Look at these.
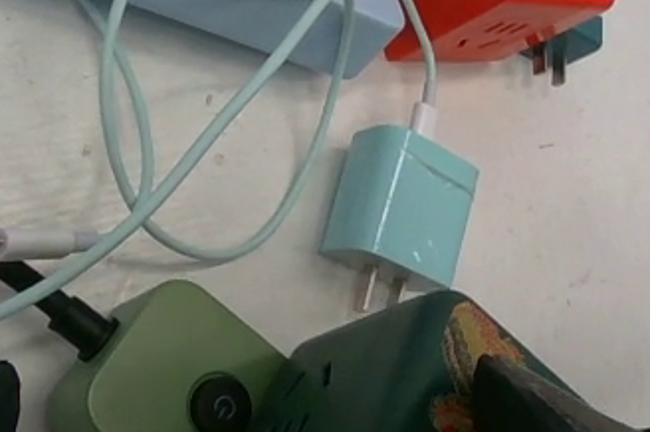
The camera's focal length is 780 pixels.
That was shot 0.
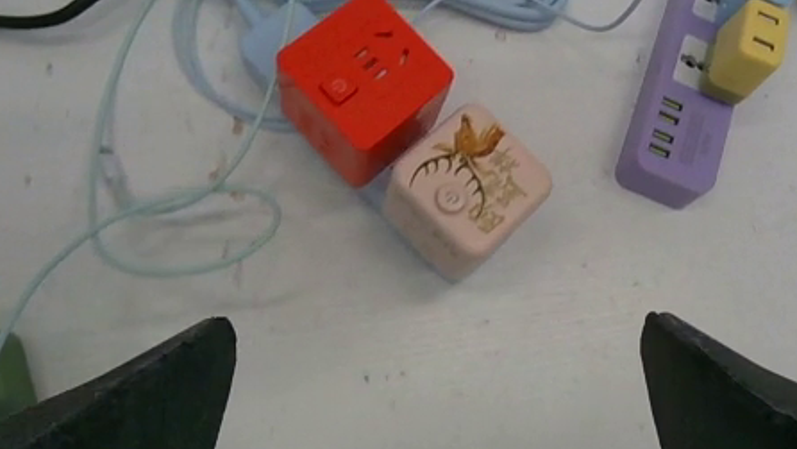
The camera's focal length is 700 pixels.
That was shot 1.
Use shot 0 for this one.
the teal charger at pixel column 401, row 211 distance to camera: 9.3 inches
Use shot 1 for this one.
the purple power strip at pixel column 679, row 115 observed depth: 15.6 inches
